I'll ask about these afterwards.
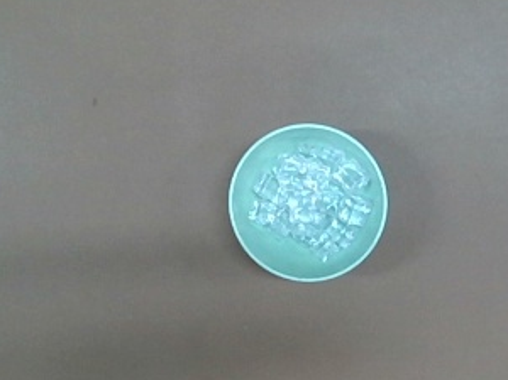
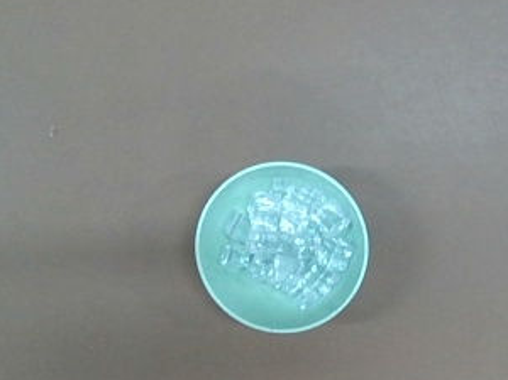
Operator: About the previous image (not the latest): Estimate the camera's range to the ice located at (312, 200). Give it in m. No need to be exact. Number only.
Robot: 0.58
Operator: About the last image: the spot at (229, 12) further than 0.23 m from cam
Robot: yep
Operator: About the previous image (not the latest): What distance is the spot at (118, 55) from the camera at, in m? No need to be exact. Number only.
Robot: 0.63
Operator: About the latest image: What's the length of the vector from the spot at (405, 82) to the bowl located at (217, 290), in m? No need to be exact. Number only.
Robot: 0.23
